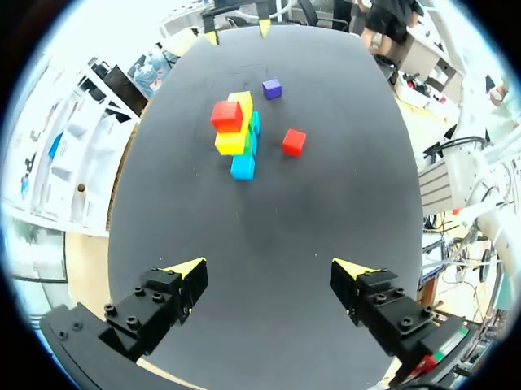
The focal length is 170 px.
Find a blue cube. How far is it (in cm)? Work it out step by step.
Location: (242, 164)
Edges: (230, 167), (254, 167)
Span in pixels = 254 - 230 = 24 px
True span ≈ 3.6 cm
Distance = focal length * true span / span in pixels = 170 * 3.6 / 24 = 25.5 cm
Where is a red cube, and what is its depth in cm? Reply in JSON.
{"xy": [294, 141], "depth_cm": 25.5}
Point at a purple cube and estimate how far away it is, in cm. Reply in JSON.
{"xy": [272, 87], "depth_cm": 28.6}
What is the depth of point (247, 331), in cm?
21.9
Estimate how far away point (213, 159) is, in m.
0.293
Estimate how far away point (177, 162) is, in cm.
30.0
